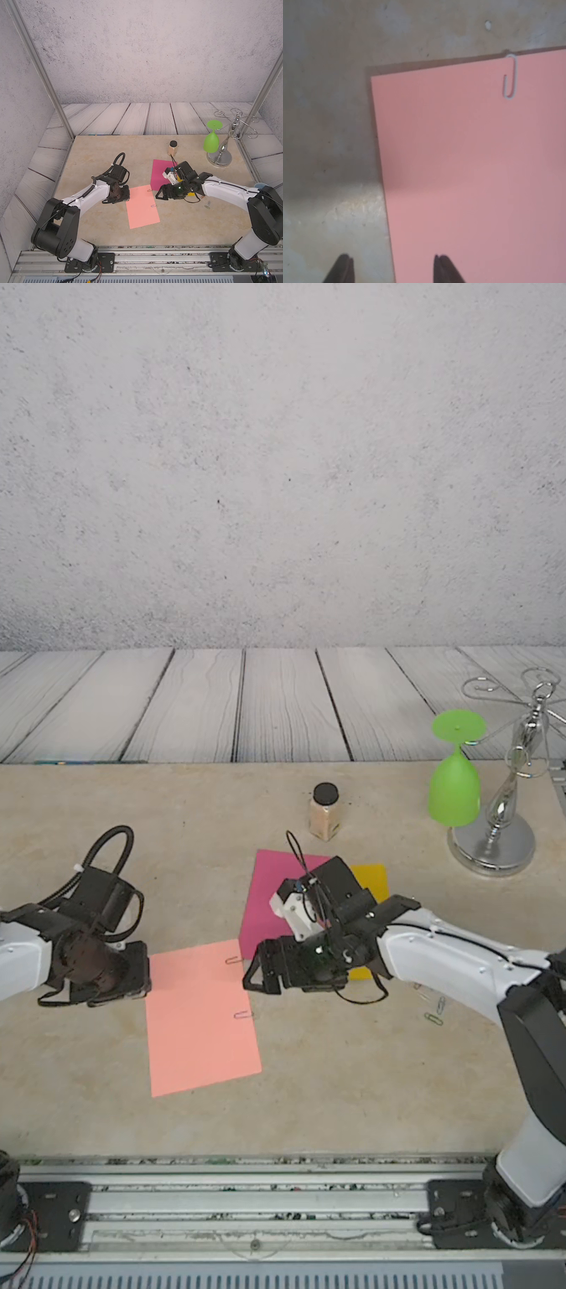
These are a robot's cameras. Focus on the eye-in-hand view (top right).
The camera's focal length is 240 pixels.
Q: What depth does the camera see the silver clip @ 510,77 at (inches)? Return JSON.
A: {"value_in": 5.1}
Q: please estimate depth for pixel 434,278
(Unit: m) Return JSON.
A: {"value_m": 0.095}
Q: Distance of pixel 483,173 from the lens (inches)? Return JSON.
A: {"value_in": 5.5}
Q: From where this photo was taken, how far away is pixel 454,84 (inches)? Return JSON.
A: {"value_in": 4.7}
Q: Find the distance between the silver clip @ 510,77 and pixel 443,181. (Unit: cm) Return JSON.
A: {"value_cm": 6.2}
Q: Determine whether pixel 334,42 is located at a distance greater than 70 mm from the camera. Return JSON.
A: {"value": true}
